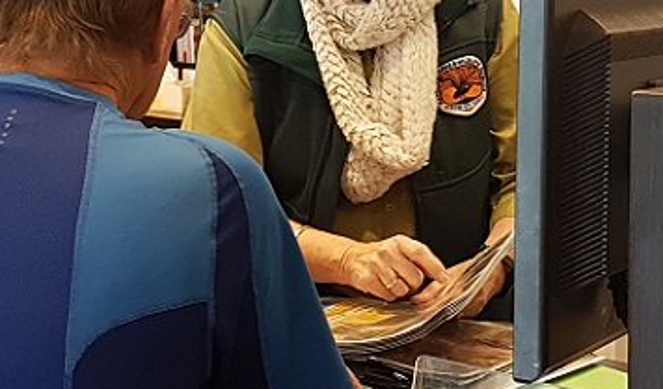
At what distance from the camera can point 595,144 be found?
4.21ft

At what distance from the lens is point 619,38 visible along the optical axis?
1.31 meters

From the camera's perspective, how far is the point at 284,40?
92.1 inches

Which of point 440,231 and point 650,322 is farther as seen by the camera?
point 440,231

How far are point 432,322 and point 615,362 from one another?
262mm

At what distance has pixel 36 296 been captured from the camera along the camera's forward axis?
4.28 feet

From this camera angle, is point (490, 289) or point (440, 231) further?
point (440, 231)

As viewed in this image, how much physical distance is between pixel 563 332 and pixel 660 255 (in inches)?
9.9

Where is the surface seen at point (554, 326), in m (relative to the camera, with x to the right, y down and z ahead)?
(0.18, 0.11, 1.27)

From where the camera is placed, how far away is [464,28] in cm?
243

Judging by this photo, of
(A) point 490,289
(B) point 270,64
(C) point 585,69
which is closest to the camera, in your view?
(C) point 585,69

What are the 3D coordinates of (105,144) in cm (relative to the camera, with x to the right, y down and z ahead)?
(-20, -4, 135)

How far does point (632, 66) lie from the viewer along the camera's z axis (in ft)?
4.38

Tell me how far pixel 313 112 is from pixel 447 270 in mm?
425

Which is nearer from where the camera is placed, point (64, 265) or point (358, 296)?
point (64, 265)

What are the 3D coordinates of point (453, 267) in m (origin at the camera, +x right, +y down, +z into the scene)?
(0.18, 0.11, 2.24)

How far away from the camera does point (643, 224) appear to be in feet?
3.48

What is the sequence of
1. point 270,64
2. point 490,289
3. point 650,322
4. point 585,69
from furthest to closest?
point 270,64 > point 490,289 > point 585,69 > point 650,322

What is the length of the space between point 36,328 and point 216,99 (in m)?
1.07

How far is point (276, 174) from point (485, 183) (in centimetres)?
34

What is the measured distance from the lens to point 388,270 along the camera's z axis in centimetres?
200

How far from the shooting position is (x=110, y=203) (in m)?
1.32

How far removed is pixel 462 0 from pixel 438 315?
808mm
